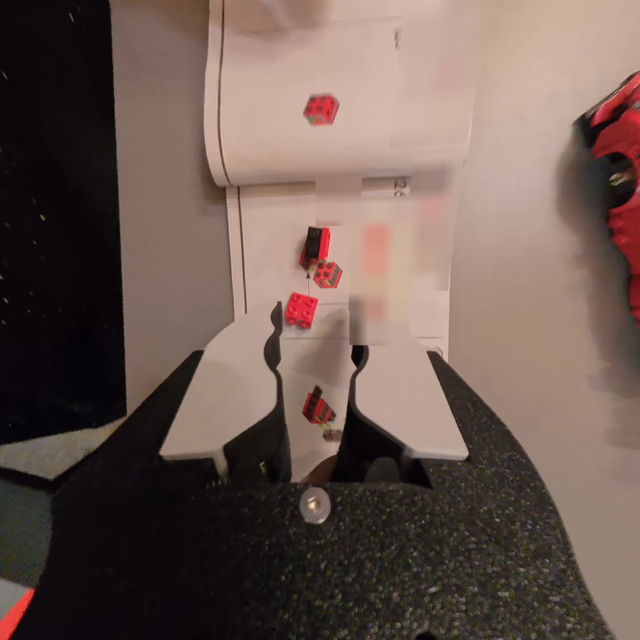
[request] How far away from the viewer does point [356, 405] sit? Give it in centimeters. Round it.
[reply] 7 cm
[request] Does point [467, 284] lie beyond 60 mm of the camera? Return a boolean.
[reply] true
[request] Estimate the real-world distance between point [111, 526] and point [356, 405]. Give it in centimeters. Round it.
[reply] 6 cm
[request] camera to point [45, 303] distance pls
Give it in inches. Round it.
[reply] 7 in
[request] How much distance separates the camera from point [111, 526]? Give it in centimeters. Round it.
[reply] 5 cm
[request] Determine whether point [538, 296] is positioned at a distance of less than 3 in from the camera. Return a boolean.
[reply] false
